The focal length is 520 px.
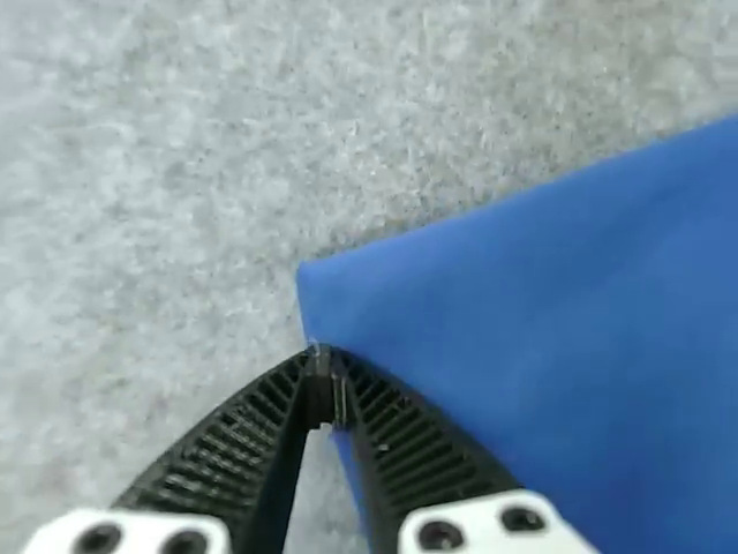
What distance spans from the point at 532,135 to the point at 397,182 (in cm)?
3.6

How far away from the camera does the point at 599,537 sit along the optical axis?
13.6 centimetres

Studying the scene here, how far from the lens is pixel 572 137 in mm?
133

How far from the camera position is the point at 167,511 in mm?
78

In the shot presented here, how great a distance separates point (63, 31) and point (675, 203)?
6.08 inches

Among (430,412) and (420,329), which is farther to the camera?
(420,329)

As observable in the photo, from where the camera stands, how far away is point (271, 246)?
0.131 meters

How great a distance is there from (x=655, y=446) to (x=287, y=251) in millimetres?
106

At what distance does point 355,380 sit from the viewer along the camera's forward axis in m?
0.119

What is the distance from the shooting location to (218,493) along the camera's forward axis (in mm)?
82

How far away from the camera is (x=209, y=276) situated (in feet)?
0.430

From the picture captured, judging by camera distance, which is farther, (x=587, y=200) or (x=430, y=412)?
(x=587, y=200)

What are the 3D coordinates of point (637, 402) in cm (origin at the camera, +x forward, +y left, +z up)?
(13.4, -7.1, -3.3)

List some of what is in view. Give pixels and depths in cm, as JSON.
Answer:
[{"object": "blue shirt", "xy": [554, 324], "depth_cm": 13.2}]

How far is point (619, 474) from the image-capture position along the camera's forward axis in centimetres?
13.5

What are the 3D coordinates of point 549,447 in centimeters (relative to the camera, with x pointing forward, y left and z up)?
(13.4, -4.9, -4.5)

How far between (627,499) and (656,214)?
73mm
